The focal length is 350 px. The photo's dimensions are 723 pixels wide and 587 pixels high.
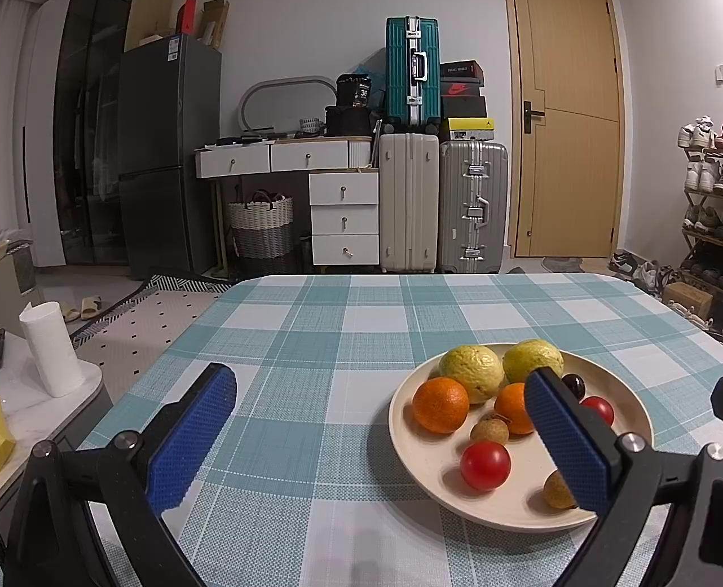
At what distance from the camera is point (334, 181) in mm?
1676

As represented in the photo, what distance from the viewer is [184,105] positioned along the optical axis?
1.538 meters

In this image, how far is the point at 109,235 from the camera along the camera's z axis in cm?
199.5

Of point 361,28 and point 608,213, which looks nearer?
point 361,28

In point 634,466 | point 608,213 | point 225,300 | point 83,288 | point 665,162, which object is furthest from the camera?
point 608,213

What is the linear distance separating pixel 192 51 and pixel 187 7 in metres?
0.508

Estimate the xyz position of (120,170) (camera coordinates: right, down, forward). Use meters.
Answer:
(-1.530, -0.731, 1.687)

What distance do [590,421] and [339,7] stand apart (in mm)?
2450

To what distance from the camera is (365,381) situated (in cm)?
31.1

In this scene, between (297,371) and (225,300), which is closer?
(297,371)

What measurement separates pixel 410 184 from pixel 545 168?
1.120 metres

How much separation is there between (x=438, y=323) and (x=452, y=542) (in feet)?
0.923

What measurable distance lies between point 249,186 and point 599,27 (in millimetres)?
2822

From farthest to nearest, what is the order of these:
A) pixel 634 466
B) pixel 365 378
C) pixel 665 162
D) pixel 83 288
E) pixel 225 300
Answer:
pixel 83 288, pixel 665 162, pixel 225 300, pixel 365 378, pixel 634 466

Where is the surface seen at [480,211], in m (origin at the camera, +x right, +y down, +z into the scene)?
(0.599, -0.412, 1.646)

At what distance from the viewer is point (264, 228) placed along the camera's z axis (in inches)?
69.52

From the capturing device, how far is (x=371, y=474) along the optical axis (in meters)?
0.209

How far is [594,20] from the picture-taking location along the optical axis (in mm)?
1487

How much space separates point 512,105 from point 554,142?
39.2cm

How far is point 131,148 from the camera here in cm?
162.4

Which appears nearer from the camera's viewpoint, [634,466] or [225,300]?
[634,466]

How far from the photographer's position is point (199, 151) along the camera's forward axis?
64.32 inches

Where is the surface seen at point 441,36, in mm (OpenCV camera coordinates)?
(492, -1619, 1708)
